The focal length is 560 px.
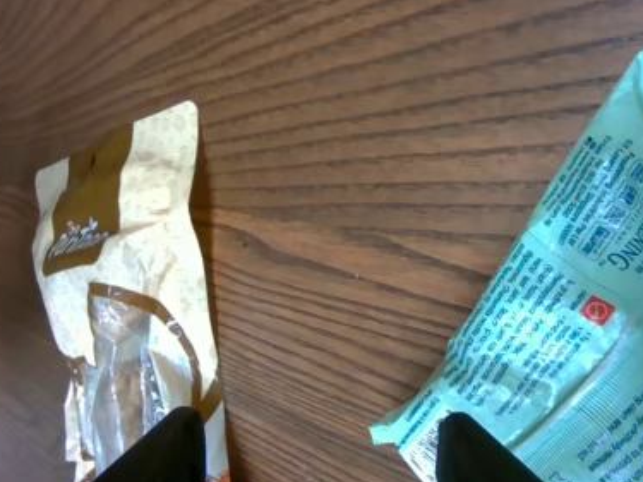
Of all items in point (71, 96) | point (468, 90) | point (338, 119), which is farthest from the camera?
point (71, 96)

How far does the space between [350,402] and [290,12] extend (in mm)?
129

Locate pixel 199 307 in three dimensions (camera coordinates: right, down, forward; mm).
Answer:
(-49, 27, 226)

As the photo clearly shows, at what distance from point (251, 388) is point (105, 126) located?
0.461 ft

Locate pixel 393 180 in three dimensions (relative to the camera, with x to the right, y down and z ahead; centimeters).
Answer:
(2.1, -1.7, 16.2)

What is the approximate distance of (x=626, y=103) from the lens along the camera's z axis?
106 millimetres

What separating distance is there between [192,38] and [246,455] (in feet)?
0.55

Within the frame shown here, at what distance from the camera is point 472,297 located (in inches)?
5.95

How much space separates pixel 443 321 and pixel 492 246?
27mm

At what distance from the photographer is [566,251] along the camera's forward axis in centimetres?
11.2

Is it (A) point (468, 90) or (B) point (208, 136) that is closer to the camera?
(A) point (468, 90)

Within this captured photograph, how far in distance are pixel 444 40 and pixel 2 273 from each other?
35.3 cm

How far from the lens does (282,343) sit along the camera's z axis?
0.20 m

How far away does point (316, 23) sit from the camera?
0.17 m

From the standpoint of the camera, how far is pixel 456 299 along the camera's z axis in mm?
154

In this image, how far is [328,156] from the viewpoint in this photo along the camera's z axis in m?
0.18

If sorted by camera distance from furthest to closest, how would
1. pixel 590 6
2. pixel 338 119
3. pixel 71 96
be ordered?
pixel 71 96, pixel 338 119, pixel 590 6

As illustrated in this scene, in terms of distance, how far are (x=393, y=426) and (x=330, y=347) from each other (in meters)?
0.04

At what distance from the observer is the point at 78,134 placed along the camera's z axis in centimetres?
28.0

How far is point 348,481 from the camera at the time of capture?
194 millimetres

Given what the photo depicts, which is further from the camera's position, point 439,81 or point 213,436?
point 213,436

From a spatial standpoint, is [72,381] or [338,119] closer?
[338,119]

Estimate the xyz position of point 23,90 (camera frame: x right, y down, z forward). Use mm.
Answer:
(-170, -86, 314)
